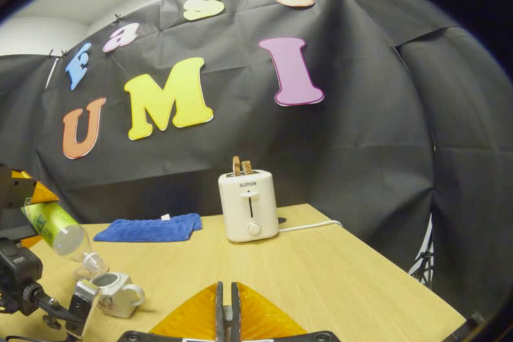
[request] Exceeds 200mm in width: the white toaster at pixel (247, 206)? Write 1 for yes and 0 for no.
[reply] 0
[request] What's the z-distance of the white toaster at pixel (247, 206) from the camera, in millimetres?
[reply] about 438mm
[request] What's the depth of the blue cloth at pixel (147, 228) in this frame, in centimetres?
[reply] about 59.5cm
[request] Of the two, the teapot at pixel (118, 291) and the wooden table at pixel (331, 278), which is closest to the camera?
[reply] the teapot
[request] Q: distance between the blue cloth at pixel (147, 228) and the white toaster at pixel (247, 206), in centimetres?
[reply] about 34.5cm
